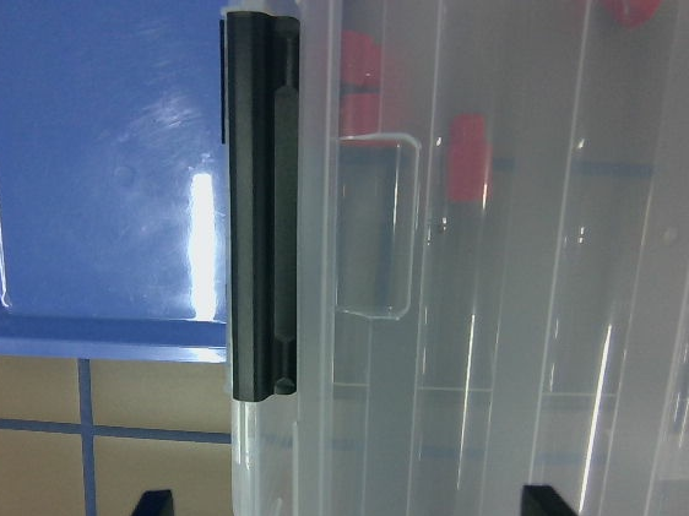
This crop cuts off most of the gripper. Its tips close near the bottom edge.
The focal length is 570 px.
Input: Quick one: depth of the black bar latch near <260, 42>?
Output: Approximately 237 mm.
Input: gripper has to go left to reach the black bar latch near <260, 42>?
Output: Yes.
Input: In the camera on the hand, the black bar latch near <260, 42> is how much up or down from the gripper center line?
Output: 154 mm up.
